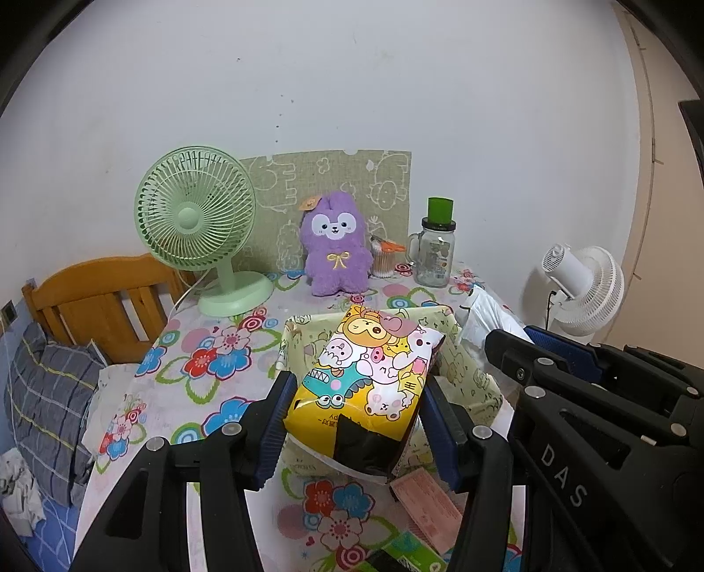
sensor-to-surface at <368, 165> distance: 22 inches
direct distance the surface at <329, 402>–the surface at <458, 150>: 26 inches
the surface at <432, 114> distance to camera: 19 inches
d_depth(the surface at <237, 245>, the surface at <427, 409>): 13 inches
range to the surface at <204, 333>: 17 inches
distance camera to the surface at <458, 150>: 21 inches
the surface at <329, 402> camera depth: 4 inches
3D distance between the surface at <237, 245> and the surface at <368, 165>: 13 inches
